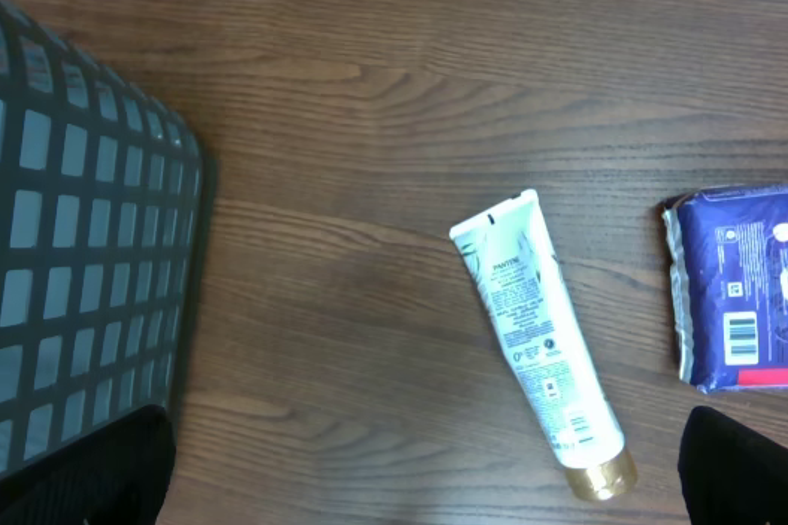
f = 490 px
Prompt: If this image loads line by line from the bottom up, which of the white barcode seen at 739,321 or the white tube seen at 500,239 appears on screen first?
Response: the white barcode

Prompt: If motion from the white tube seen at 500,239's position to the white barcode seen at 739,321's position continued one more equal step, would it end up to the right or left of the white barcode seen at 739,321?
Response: right

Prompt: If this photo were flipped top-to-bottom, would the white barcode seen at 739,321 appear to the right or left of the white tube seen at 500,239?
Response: right

